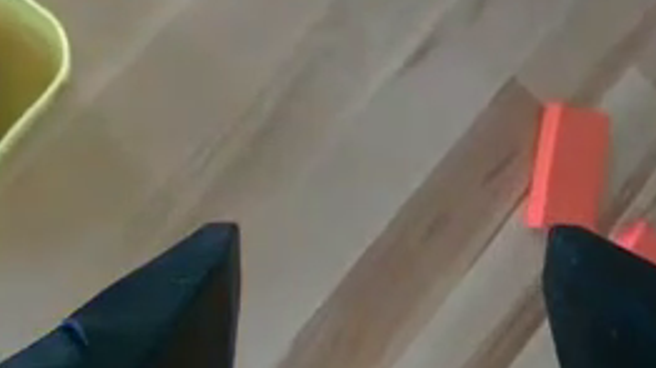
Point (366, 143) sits 15 inches from the camera.
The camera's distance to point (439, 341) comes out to 15 inches.
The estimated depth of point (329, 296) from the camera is 14 inches.
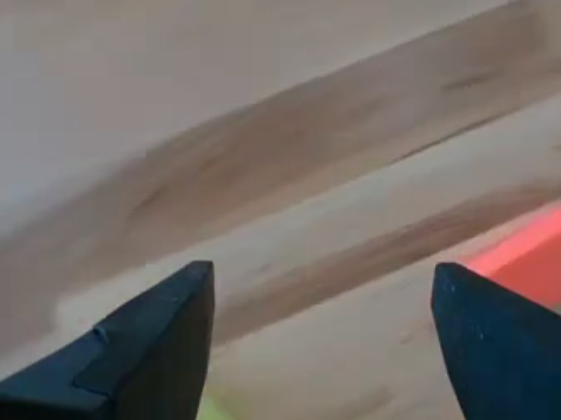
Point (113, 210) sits 8 inches from the camera.
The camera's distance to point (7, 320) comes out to 9 inches.
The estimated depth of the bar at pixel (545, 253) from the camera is 9 inches.
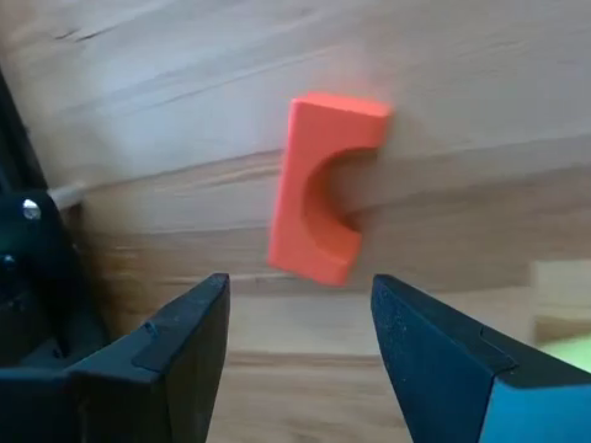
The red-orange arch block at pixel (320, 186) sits 6 inches from the camera.
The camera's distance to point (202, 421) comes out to 3 inches.
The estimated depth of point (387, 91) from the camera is 6 inches.
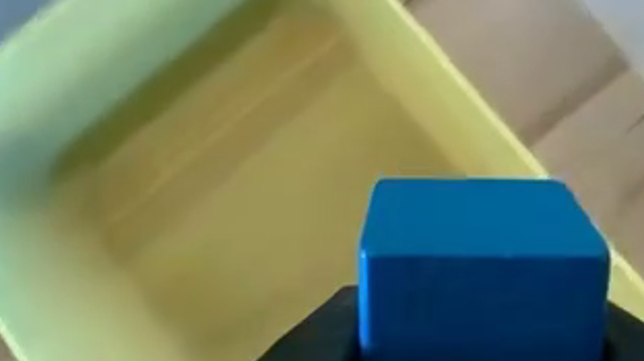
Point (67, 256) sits 9 inches from the camera.
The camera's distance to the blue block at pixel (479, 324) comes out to 3 inches.
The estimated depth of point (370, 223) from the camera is 3 inches.
